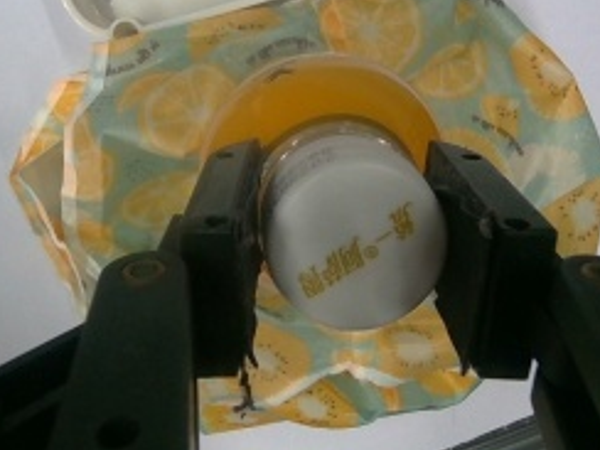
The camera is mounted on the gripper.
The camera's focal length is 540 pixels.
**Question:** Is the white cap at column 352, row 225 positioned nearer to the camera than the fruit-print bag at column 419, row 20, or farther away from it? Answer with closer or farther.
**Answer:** Closer

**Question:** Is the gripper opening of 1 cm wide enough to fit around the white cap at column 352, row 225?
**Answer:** Nope

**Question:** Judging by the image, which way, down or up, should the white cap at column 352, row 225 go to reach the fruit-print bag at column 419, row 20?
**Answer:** Up

